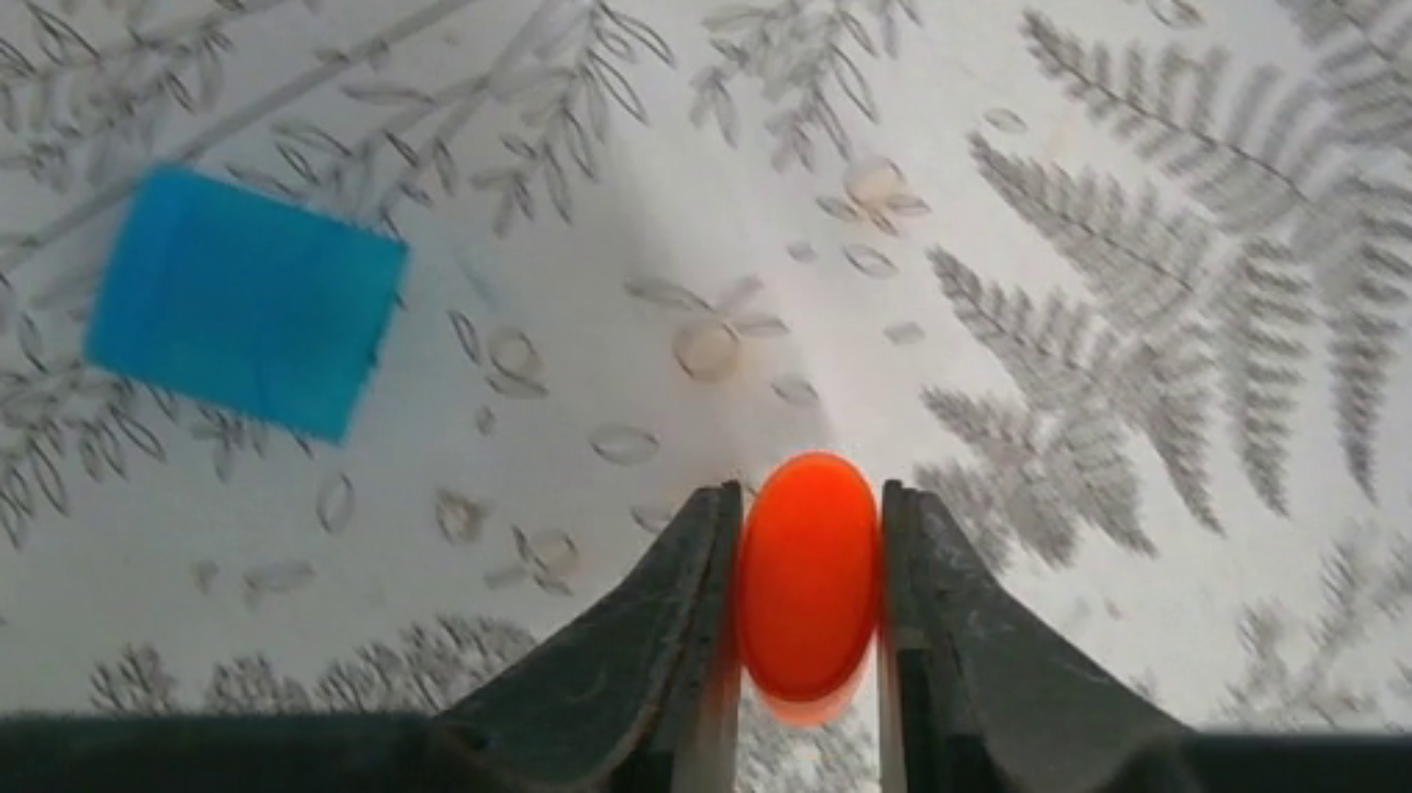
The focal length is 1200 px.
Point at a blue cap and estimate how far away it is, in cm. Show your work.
Pixel: (245, 298)
Endpoints: (210, 404), (278, 202)
Span in pixels = √((278 − 210)² + (404 − 202)²) = 213 px
Physical span ≈ 2.6 cm
Depth = focal length × physical span ÷ span in pixels = 1200 × 2.6 ÷ 213 = 14.6 cm
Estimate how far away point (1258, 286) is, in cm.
19.3
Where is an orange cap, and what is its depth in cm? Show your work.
Pixel: (805, 589)
Endpoints: (808, 453), (808, 722)
Span in pixels = 722 − 453 = 269 px
Physical span ≈ 2.8 cm
Depth = focal length × physical span ÷ span in pixels = 1200 × 2.8 ÷ 269 = 12.5 cm
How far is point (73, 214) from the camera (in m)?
0.144
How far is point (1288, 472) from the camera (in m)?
0.200
